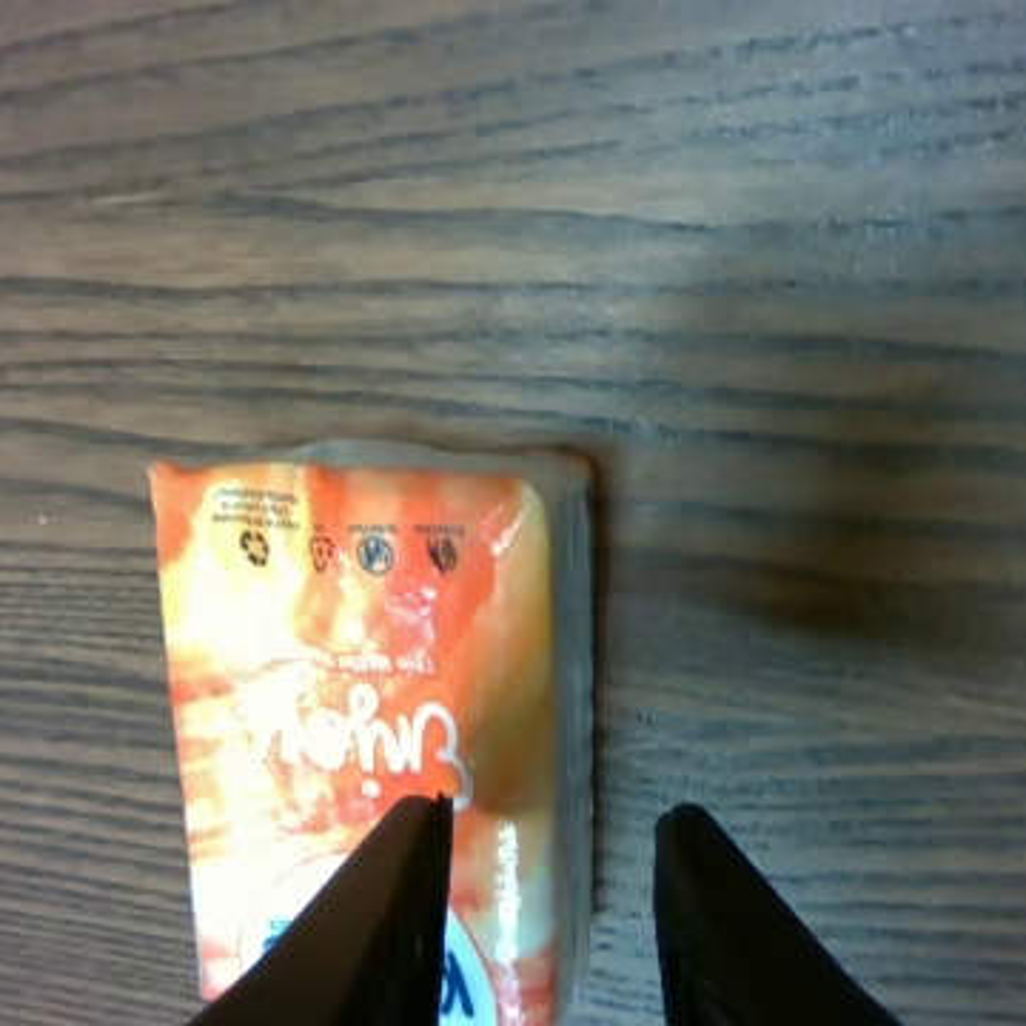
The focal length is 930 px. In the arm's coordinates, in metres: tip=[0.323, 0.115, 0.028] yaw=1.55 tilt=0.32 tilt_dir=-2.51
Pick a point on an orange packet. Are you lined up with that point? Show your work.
Orange packet: at (374, 560)
Spot straight below the gripper: (609, 713)
Gap right in the image: about -0.025 m
Gap up in the image: about 0.026 m
Image right, in the arm's axes = (cos(yaw), sin(yaw)) = (cos(1.55), sin(1.55)) = (0.021, 1.000)
Image up, in the arm's axes = (-sin(yaw), cos(yaw)) = (-1.000, 0.021)
Move = gap right * image right + gap up * image up = -0.025 * (0.021, 1.000) + 0.026 * (-1.000, 0.021) = (-0.027, -0.024) m
Target = tip + move = (0.323, 0.115) + (-0.027, -0.024) = (0.296, 0.091) m
Length of the move = sqrt((-0.027)^2 + (-0.024)^2) = 0.036 m
Lined up (within 0.02 m)? 0.036 >= 0.02, so no
